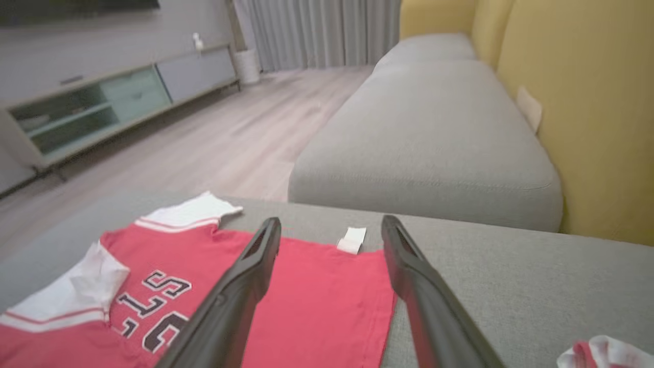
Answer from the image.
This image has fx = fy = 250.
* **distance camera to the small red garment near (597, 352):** 0.139 m
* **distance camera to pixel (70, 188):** 1.488 m
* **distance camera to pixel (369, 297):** 0.245 m
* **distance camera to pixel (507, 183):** 0.444 m
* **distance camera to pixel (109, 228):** 0.425 m
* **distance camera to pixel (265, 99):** 2.515 m
